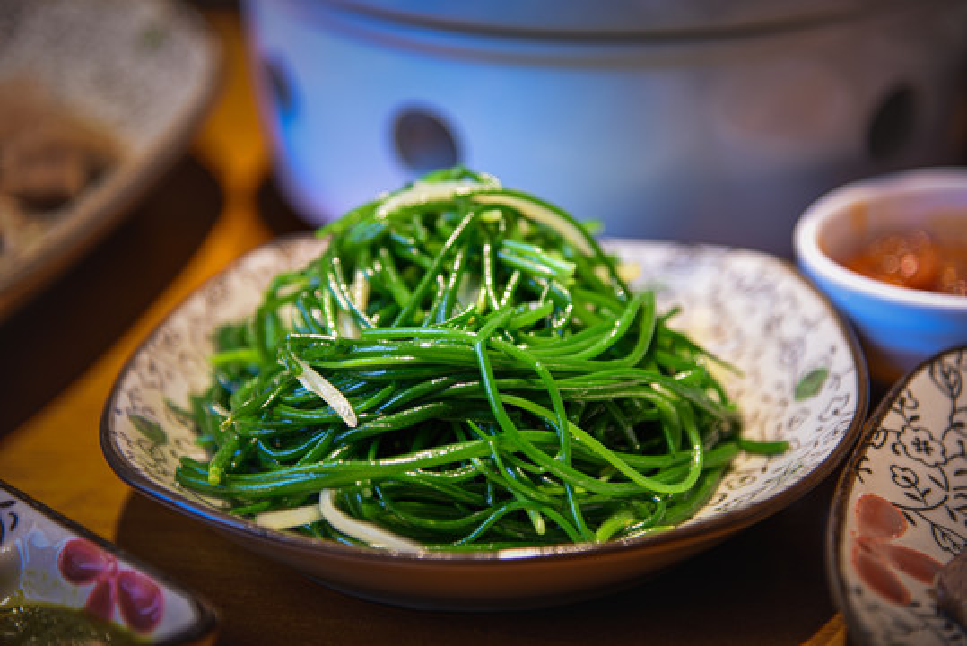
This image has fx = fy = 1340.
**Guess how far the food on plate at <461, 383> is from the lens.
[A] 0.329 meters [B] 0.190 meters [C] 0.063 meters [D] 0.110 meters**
[A] 0.329 meters

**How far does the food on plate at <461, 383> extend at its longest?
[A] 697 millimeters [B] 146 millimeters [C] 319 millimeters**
[B] 146 millimeters

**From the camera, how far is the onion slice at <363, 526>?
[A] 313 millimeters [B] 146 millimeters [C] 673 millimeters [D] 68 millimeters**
[A] 313 millimeters

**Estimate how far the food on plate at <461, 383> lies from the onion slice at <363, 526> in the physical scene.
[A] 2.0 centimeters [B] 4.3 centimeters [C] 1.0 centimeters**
[B] 4.3 centimeters

